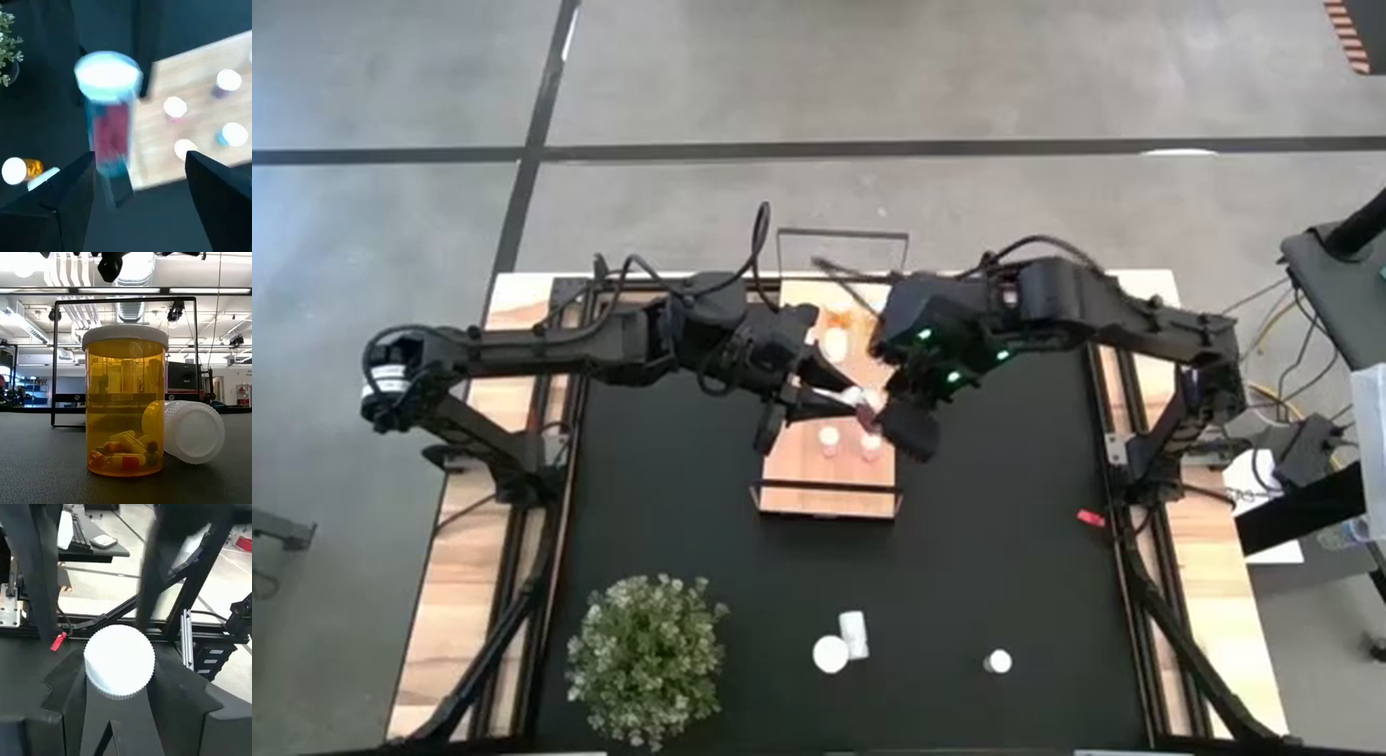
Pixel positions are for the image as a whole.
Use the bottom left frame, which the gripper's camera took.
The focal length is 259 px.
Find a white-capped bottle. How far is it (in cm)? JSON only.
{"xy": [119, 660], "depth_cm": 9.4}
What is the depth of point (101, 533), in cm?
112.5
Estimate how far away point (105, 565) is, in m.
3.217
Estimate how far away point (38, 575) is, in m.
0.128
